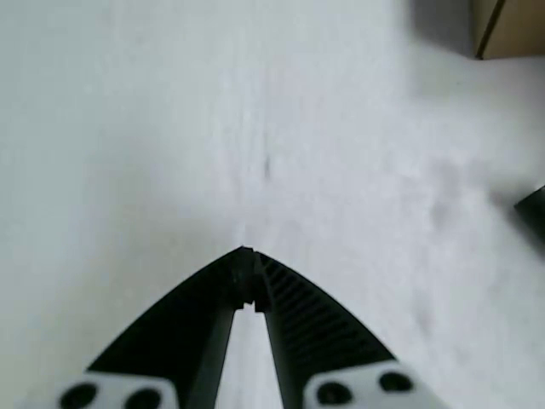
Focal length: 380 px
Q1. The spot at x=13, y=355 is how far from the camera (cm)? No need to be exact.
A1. 23 centimetres

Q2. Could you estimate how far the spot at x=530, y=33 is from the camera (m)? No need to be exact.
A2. 0.18 metres

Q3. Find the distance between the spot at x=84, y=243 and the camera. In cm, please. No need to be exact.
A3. 23 centimetres

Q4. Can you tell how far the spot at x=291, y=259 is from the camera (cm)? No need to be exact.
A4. 20 centimetres

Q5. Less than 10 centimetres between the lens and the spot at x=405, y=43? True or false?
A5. false

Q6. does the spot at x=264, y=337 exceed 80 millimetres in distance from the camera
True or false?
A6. true

